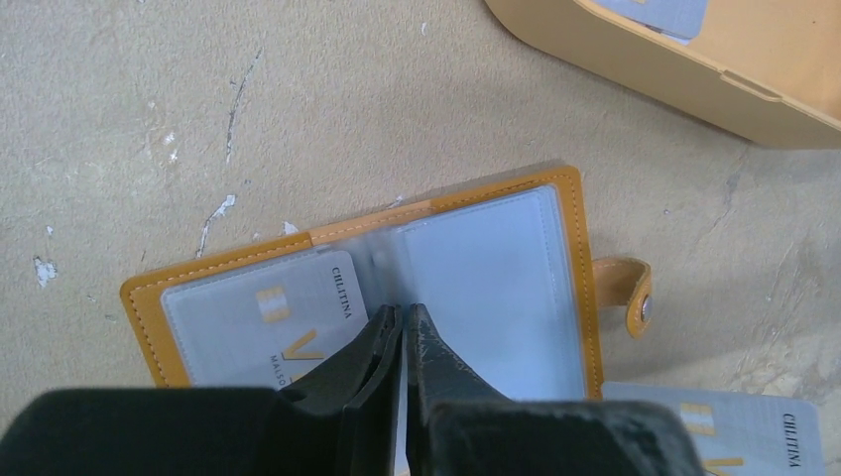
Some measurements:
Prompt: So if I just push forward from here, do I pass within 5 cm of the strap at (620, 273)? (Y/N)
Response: N

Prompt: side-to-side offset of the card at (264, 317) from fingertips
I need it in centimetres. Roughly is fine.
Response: 4 cm to the left

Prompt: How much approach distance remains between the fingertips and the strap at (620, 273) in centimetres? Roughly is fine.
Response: 2 cm

